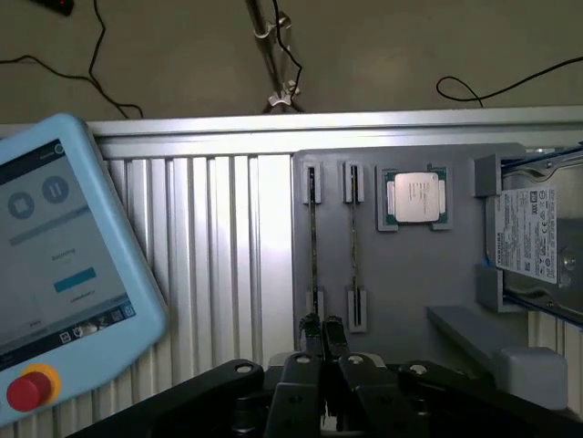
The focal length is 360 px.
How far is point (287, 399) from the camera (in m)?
0.08
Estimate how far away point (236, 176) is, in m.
0.33
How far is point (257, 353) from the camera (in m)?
0.34
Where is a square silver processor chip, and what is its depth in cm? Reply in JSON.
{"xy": [415, 195], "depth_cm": 30.3}
